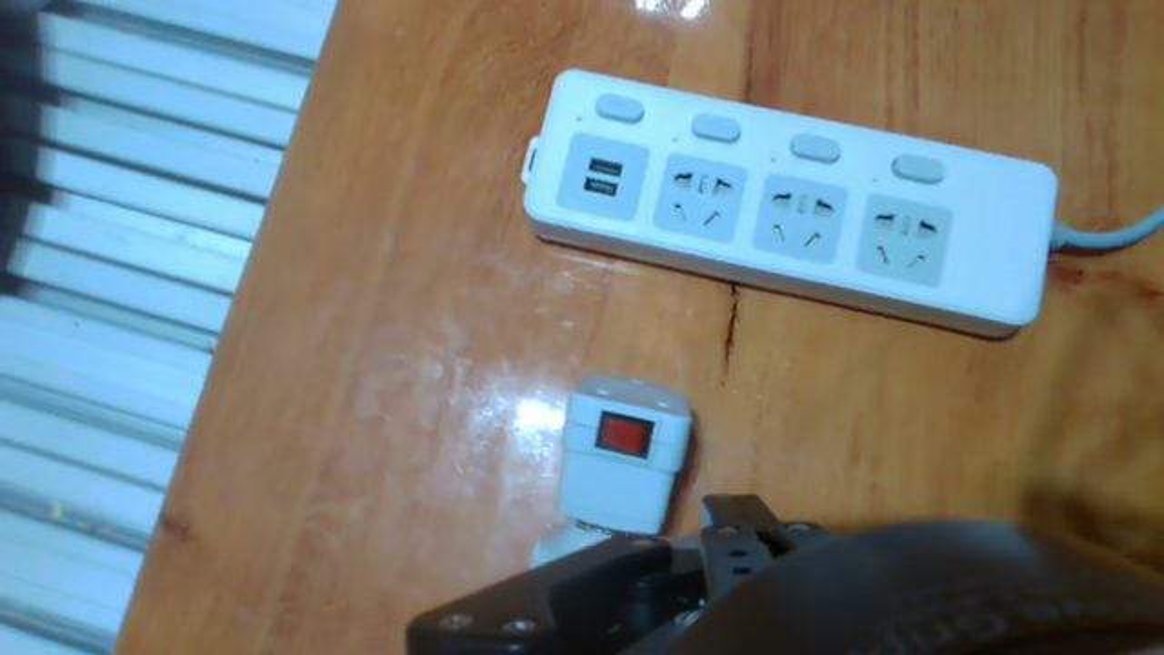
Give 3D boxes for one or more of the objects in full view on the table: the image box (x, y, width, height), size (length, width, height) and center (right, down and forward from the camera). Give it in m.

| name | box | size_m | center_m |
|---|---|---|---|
| white plug adapter | [533, 375, 158, 191] | [0.073, 0.042, 0.079] | [0.013, 0.057, 0.314] |

